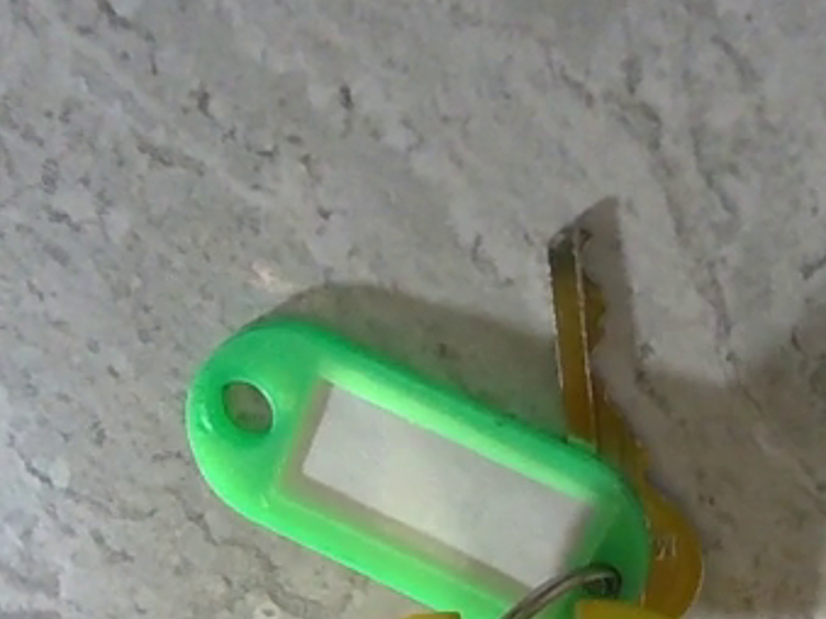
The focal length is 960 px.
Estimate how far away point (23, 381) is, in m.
0.100
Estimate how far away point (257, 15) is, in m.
0.085
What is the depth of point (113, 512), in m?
0.104
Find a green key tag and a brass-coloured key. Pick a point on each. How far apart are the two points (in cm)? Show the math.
Green key tag: at (405, 481), depth ≈ 9.3 cm
Brass-coloured key: at (595, 420), depth ≈ 9.2 cm
Difference in the image plane ≈ 1.9 cm
Depth difference = 9.3 − 9.2 = 0.1 cm
Straight-line distance = √(difference in the image plane² + depth difference²) = √(1.9² + 0.1²) = 1.9 cm
